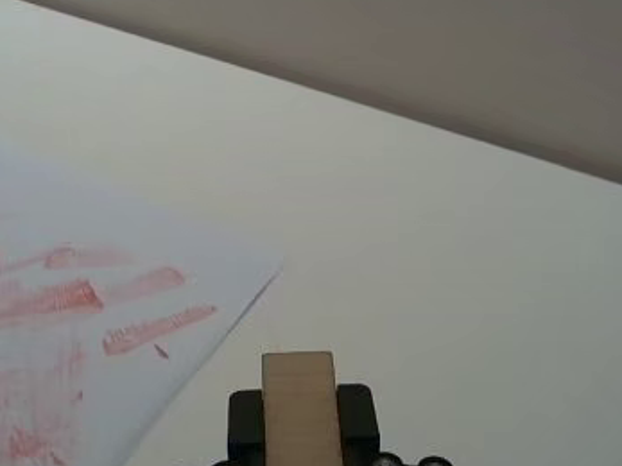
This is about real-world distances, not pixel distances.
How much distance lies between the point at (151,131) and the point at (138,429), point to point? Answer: The distance is about 16.7 cm.
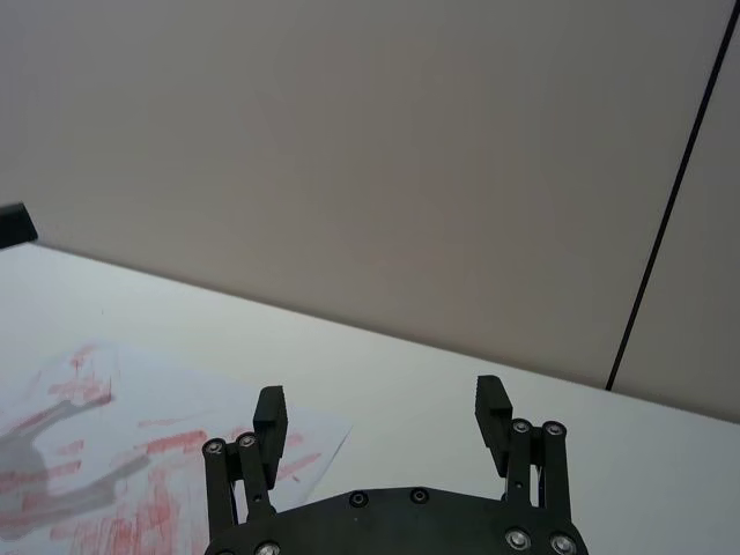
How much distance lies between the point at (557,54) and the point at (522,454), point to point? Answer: The distance is about 26.9 cm.
